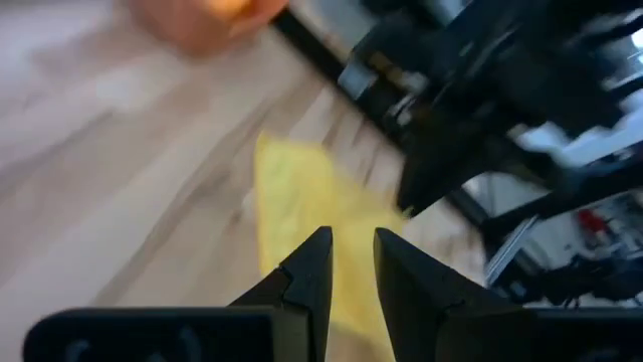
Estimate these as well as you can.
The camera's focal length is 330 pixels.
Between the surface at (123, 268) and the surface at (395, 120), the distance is 0.481 m.
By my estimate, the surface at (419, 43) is 0.198 m from the camera.
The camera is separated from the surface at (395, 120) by 0.589 m.
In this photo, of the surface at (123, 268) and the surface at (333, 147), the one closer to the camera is the surface at (123, 268).
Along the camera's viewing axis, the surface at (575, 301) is 0.718 m out.
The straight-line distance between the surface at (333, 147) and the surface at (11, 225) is 0.361 m.
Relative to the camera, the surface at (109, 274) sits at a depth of 0.234 m.
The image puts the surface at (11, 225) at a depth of 0.212 m.
